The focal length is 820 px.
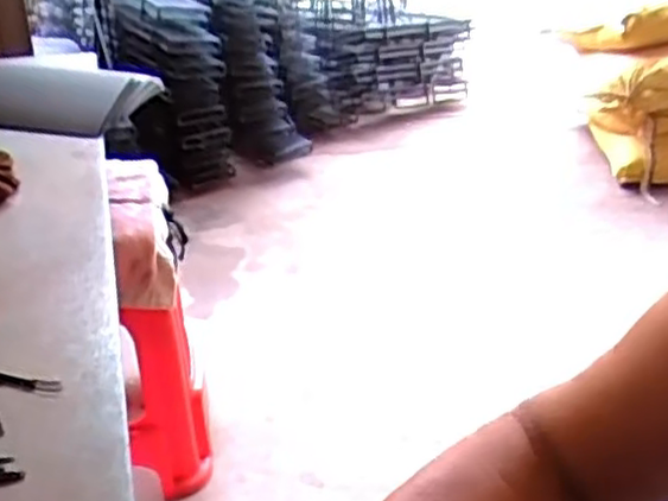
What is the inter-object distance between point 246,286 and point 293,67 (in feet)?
2.255

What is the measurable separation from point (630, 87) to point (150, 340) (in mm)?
1566

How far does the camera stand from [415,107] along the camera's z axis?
8.549ft

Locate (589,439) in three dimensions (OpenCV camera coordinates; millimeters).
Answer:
(107, 80, 350)

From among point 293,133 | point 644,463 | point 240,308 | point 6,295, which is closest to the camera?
point 644,463

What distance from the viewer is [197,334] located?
1719mm

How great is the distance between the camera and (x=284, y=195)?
2.125 meters

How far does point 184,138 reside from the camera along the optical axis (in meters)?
1.967

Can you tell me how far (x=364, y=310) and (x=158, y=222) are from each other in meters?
0.747

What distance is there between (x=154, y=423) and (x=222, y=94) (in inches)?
37.64

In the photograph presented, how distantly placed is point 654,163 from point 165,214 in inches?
60.91

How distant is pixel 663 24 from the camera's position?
2.241m

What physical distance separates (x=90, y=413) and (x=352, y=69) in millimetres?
1839

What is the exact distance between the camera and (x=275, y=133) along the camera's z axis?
7.193ft

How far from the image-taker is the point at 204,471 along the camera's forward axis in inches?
52.91

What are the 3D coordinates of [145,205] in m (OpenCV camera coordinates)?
(-0.276, -0.065, 1.196)

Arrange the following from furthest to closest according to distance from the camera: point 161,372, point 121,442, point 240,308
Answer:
point 240,308 → point 161,372 → point 121,442

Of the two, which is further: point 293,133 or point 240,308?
point 293,133

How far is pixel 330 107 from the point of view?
236.6 centimetres

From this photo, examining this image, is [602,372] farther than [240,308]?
No

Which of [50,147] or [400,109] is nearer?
[50,147]

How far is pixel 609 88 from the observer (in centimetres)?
225.5

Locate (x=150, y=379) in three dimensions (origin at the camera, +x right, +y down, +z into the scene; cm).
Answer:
(-28.1, 19.6, 124.7)
